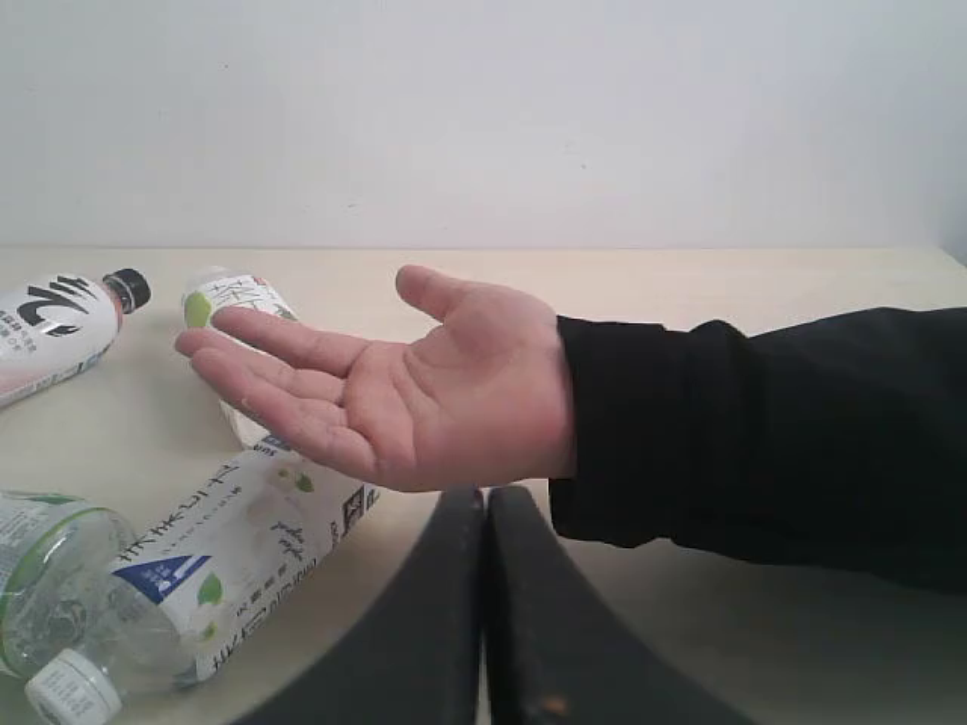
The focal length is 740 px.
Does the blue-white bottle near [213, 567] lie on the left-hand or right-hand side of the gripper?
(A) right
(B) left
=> (B) left
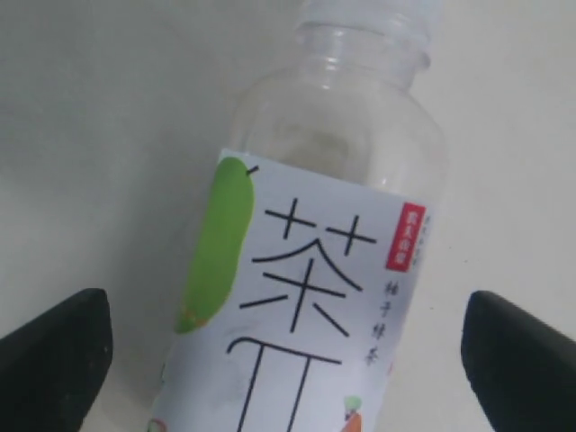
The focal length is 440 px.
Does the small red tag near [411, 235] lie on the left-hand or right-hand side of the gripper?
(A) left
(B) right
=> (B) right
